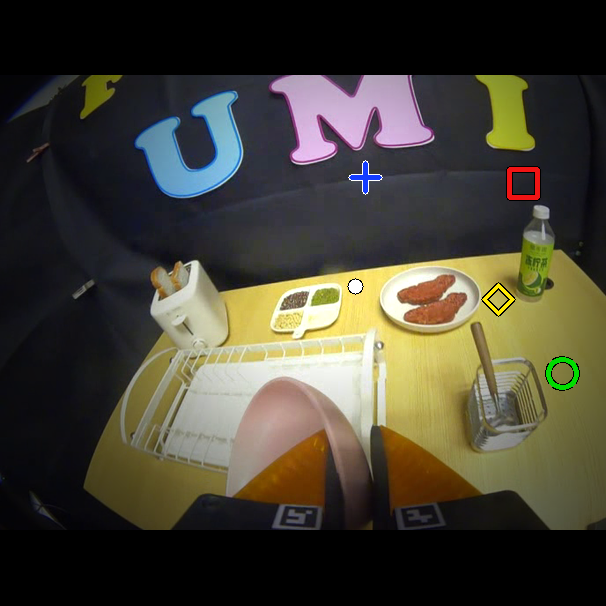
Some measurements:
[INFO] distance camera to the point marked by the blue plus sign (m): 0.613
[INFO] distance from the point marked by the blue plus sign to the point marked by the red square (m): 0.436
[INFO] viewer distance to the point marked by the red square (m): 0.537
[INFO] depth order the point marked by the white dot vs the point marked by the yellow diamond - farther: point marked by the white dot
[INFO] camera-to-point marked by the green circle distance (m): 0.291
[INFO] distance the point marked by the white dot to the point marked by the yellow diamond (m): 0.321
